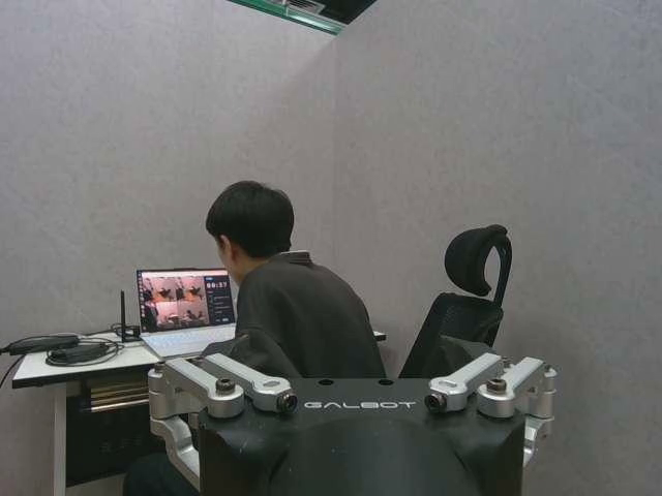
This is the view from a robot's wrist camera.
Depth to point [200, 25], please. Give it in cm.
about 176.1 cm
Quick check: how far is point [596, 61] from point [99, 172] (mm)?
about 1674 mm
